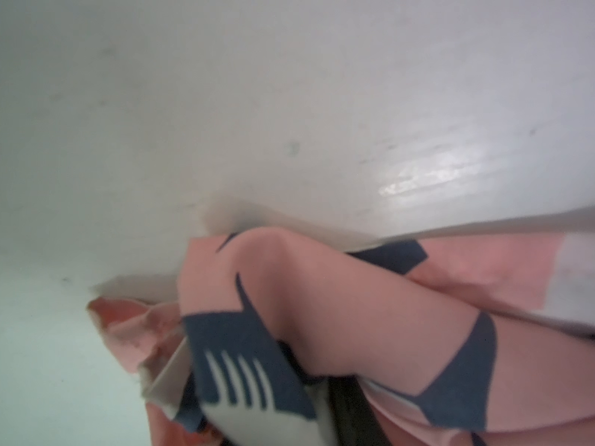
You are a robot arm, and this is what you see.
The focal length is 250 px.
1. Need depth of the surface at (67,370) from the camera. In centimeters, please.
11.2 centimeters
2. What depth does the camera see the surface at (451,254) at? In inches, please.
2.6 inches
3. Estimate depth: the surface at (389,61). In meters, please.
0.044 meters
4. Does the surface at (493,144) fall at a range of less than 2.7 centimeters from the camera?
no
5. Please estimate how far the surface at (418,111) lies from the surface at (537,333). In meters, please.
0.076 meters
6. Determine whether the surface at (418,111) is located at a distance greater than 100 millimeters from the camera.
no
